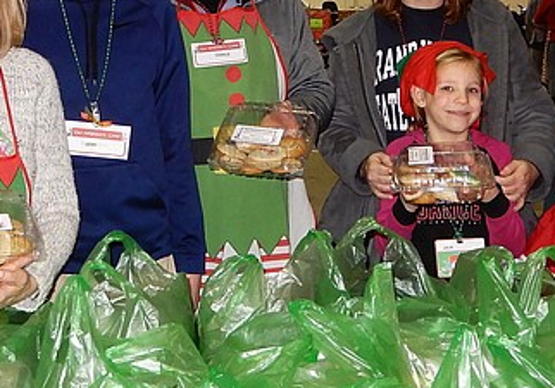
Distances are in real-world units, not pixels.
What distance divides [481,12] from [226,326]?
1487mm

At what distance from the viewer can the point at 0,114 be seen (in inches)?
74.2

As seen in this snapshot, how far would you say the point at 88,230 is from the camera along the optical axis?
2.22 meters

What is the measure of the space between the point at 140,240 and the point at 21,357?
0.86 m

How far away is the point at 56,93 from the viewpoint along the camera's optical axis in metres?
1.98

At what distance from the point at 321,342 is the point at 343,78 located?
1.53 metres

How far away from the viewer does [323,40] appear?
2917mm

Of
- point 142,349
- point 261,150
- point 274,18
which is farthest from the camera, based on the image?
point 274,18

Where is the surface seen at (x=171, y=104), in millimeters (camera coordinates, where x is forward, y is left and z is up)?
(2314, 248, 209)

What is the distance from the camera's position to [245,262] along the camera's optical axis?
5.49 ft

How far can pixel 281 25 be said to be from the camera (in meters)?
2.85

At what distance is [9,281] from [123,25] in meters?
0.85

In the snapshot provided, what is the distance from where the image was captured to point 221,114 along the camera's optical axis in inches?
108

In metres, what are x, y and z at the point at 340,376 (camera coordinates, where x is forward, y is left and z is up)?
(1.32, -0.08, -0.24)

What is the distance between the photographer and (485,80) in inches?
101

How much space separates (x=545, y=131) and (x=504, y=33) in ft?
0.98

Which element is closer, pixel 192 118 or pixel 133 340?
pixel 133 340

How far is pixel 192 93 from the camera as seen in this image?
8.97 feet

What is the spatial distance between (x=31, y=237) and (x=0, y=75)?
0.41m

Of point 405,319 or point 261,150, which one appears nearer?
point 405,319

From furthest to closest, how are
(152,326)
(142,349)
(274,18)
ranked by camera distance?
1. (274,18)
2. (152,326)
3. (142,349)

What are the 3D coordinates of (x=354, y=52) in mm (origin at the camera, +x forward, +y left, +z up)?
(2757, -210, 390)

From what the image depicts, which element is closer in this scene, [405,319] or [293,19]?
[405,319]
